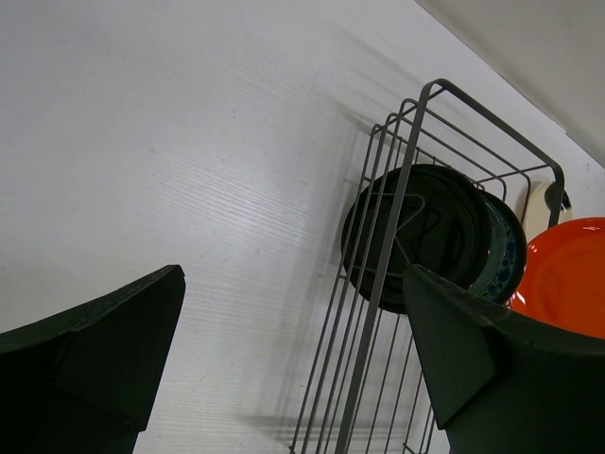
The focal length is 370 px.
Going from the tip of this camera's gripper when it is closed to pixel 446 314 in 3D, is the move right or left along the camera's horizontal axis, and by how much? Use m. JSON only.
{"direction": "right", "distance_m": 0.044}

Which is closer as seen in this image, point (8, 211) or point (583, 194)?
point (8, 211)

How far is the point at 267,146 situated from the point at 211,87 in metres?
0.073

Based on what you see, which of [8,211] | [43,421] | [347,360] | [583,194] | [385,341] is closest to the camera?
[43,421]

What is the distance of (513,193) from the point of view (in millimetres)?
582

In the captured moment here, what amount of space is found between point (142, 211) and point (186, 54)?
0.469ft

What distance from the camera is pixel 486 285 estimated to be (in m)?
0.353

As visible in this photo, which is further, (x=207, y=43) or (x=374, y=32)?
(x=374, y=32)

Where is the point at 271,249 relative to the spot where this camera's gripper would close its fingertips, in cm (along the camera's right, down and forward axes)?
(-2.7, 0.1, 22.2)

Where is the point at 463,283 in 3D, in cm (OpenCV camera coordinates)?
(13.9, 4.5, 32.4)

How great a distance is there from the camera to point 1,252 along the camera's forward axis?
26.2 centimetres

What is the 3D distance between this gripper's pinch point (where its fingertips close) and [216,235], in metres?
0.208

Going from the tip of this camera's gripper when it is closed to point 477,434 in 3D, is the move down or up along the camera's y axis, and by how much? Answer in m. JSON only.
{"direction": "down", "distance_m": 0.031}

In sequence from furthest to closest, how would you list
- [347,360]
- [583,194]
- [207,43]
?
[583,194]
[347,360]
[207,43]

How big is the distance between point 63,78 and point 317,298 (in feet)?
0.977

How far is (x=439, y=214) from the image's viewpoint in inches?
13.83

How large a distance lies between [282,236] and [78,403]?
299mm

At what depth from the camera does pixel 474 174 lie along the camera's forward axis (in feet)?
1.735

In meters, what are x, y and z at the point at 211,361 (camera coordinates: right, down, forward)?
(-0.088, 0.121, 0.344)

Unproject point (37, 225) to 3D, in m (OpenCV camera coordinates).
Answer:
(-0.200, -0.005, 0.273)

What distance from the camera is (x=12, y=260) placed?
0.873 ft

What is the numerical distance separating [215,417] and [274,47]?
36.3 centimetres

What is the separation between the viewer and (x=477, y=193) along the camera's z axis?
1.083 ft

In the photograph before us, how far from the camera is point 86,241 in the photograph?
28.9 cm

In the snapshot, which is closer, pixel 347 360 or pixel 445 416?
pixel 445 416

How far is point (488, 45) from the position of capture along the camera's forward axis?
20.37 inches

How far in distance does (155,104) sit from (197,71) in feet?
0.162
